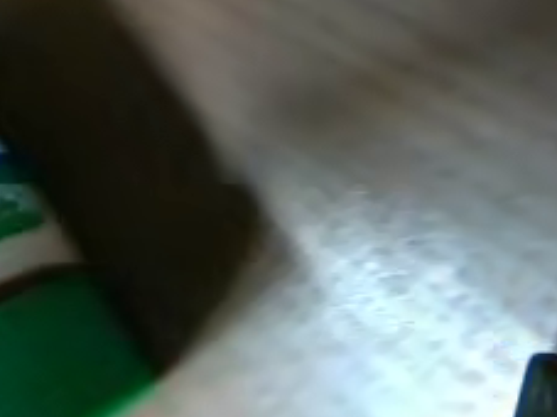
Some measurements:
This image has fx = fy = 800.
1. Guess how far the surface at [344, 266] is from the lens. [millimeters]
120 mm
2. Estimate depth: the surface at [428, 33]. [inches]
4.1 in
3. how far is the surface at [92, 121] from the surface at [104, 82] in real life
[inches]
0.3 in
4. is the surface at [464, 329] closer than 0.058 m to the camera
no
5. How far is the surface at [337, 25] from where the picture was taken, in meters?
0.110 m
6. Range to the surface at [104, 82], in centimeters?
13.5 cm
